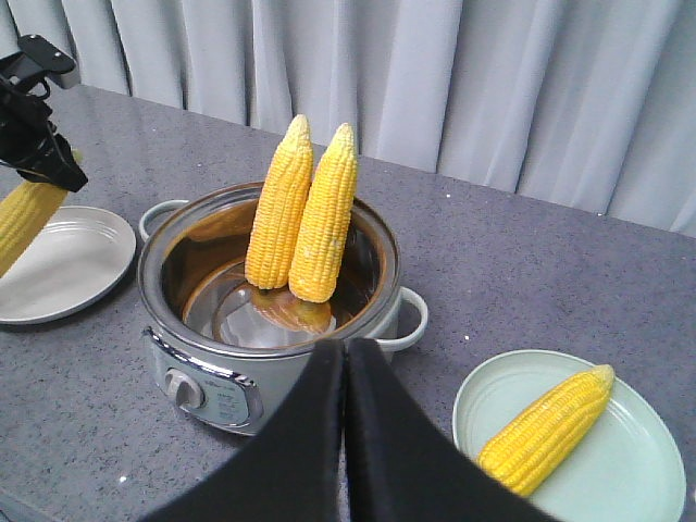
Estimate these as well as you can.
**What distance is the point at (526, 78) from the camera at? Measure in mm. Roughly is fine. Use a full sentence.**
The picture puts the point at (526, 78) at a depth of 699 mm.

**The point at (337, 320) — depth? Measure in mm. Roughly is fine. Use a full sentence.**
In camera coordinates, the point at (337, 320) has a depth of 543 mm.

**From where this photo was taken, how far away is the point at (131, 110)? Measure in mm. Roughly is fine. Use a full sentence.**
The estimated depth of the point at (131, 110) from the camera is 969 mm.

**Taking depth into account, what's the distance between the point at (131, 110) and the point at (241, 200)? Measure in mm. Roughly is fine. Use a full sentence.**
The distance of the point at (131, 110) from the point at (241, 200) is about 526 mm.

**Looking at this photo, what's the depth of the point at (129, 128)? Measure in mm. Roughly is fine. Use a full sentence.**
The depth at the point at (129, 128) is 920 mm.

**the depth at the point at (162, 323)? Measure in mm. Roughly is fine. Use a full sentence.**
Relative to the camera, the point at (162, 323) sits at a depth of 429 mm.

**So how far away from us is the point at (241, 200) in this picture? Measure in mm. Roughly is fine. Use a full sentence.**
In this image, the depth of the point at (241, 200) is roughly 566 mm.

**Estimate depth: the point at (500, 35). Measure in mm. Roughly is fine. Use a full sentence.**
From the viewpoint of this photo, the point at (500, 35) is 705 mm away.

